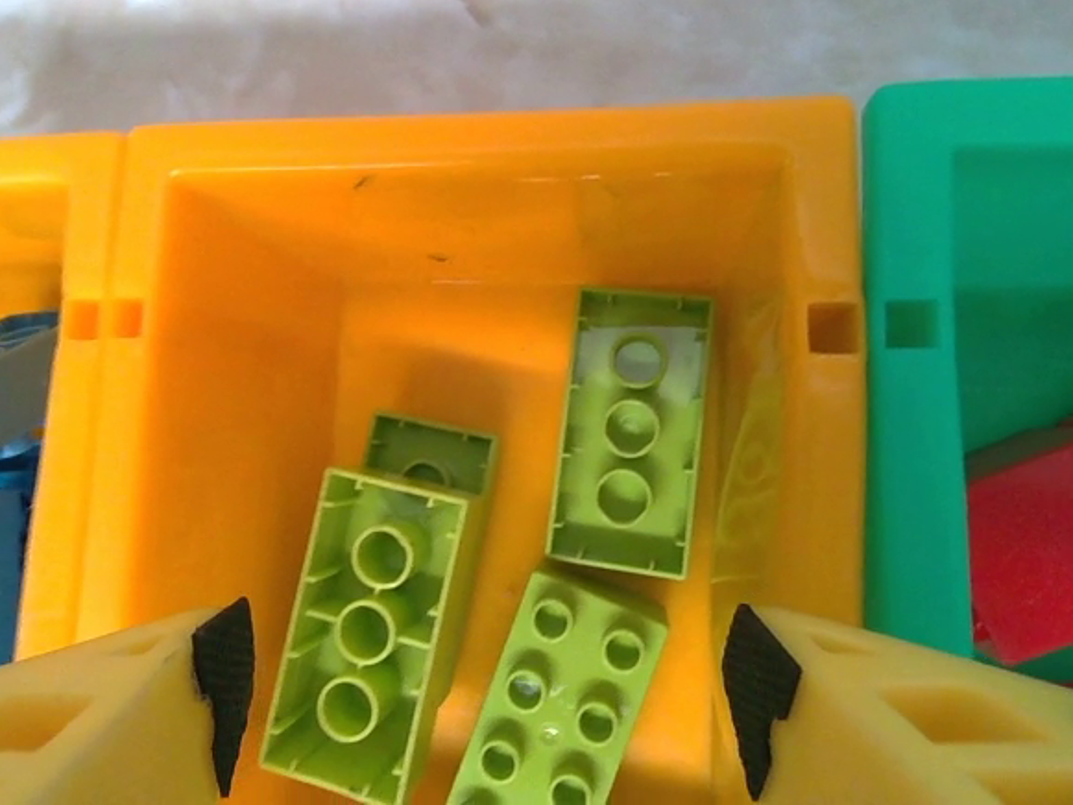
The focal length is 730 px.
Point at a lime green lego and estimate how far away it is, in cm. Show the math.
Pixel: (578, 661)
Edges: (493, 681), (630, 731)
Apparent size = sqrt((630 - 493)^2 + (731 - 681)^2) = 146 px
Physical size: about 3.1 cm
Distance from the camera = focal length * physical size / apparent size = 730 * 3.1 / 146 = 15.5 cm
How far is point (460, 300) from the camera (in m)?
0.19
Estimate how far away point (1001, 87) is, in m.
0.11
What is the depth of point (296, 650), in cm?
15.4
